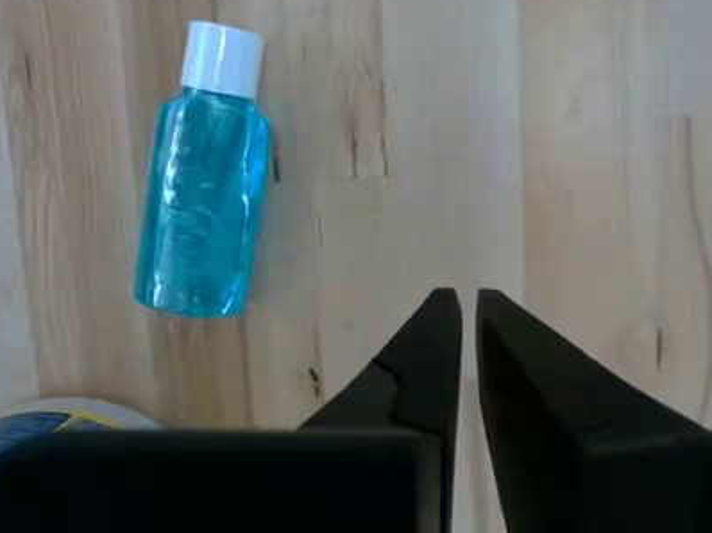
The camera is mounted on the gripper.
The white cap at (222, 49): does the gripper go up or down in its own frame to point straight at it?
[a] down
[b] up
[b] up
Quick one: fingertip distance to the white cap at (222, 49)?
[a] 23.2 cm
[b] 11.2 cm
[b] 11.2 cm
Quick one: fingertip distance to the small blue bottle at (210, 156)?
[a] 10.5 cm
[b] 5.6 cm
[a] 10.5 cm
